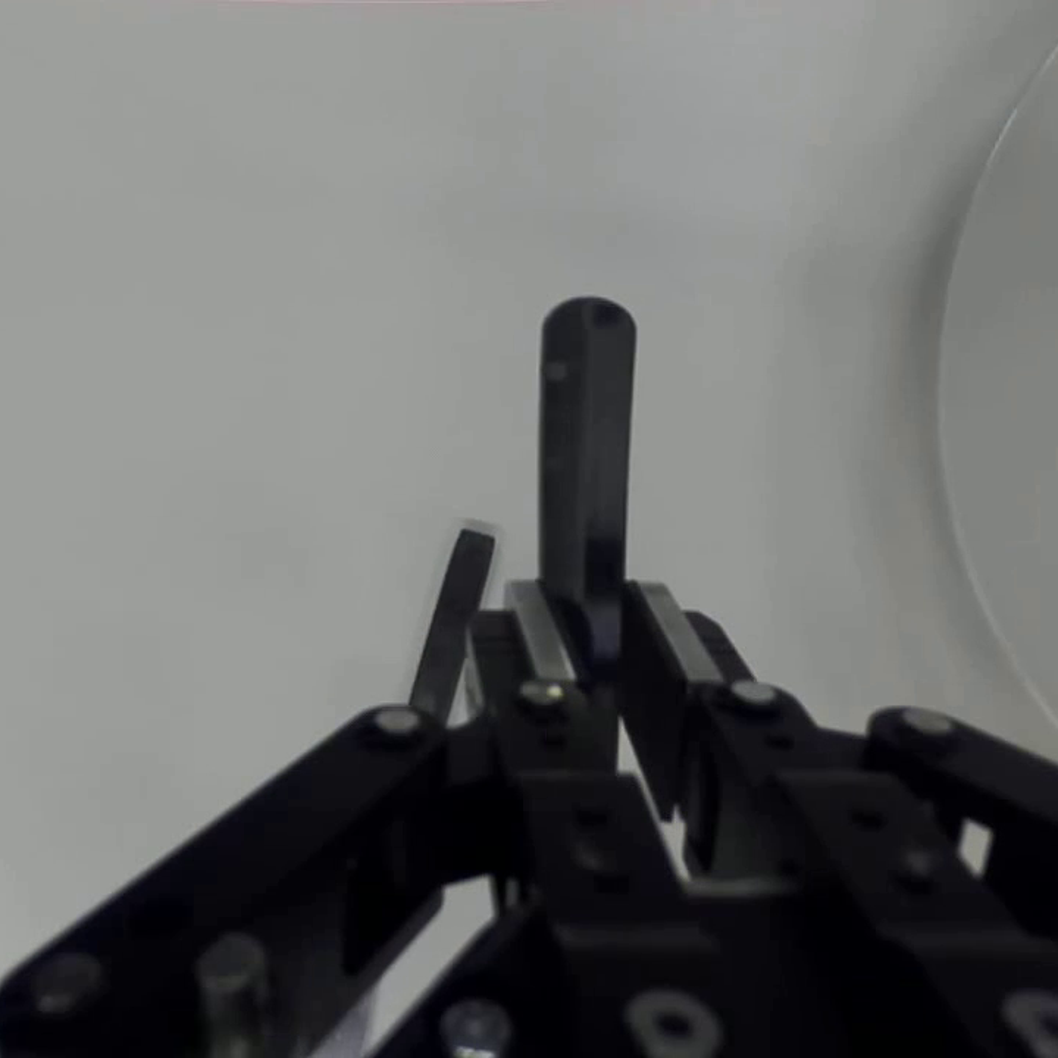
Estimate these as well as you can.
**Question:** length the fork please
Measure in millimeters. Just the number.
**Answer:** 51

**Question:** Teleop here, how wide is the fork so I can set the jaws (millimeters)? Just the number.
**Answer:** 15

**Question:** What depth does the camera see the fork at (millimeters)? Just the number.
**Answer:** 165

